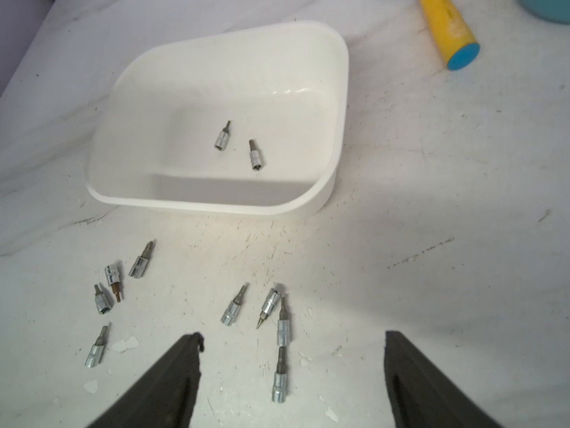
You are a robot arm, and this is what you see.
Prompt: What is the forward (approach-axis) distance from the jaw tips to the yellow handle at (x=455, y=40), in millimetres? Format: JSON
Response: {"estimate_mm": 186}

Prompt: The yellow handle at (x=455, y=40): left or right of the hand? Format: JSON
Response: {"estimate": "right"}

